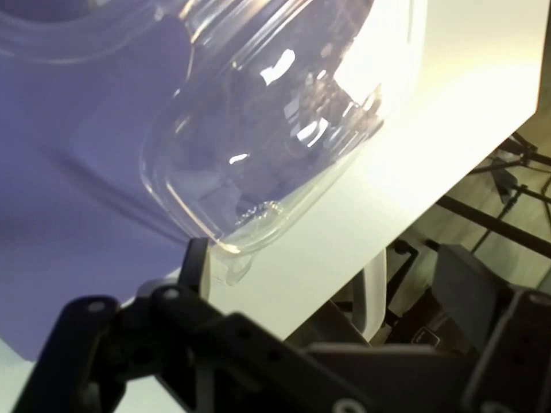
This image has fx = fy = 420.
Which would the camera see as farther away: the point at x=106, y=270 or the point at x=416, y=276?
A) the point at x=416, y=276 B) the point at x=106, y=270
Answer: A)
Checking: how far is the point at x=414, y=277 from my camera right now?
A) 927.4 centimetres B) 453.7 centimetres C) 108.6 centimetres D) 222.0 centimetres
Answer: D)
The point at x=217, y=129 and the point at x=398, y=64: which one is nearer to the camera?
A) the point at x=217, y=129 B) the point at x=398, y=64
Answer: A)
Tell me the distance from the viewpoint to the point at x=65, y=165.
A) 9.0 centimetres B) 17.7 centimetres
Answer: B)
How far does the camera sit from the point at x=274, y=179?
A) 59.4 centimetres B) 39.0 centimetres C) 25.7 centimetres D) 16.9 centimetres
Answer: C)
